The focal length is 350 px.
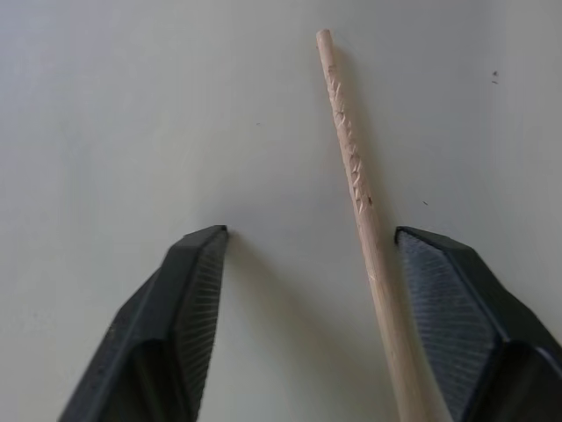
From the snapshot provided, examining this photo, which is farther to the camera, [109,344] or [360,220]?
[360,220]

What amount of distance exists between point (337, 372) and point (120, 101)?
104 millimetres

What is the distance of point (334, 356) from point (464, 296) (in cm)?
4.5

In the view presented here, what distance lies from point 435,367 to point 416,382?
2.2cm

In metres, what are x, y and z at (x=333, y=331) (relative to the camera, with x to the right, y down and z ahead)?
(0.015, 0.034, 0.100)

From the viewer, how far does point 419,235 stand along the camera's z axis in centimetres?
9.0

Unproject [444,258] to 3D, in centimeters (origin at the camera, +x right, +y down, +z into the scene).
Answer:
(3.5, 1.0, 7.5)

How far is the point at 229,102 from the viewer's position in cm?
10.8

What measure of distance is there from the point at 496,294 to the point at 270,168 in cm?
6.7

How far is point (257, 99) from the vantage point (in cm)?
10.8

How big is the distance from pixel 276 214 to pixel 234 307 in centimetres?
3.0

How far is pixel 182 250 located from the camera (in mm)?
79

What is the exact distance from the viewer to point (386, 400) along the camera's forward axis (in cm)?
9.6

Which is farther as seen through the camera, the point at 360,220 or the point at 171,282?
the point at 360,220

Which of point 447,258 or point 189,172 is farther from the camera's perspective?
point 189,172

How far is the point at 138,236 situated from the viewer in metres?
0.103

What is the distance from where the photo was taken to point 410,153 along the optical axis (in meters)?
0.106

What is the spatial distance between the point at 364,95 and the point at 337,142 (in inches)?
0.69

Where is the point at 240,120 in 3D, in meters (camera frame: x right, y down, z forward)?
(-0.012, -0.028, 0.107)

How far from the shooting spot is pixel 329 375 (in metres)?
0.098

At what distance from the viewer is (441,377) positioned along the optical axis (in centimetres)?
7.3
